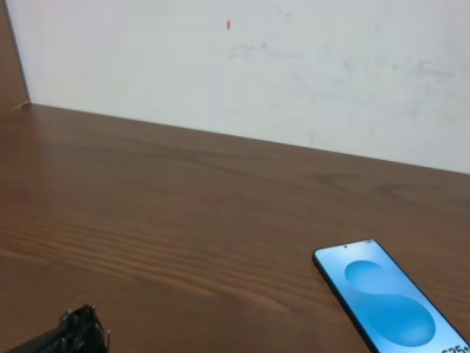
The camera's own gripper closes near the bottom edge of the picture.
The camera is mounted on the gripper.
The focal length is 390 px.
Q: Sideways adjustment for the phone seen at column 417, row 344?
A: Right by 0.101 meters
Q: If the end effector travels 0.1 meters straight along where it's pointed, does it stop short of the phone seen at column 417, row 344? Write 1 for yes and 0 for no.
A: 1
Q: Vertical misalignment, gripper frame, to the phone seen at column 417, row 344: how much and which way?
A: Down by 0.153 meters
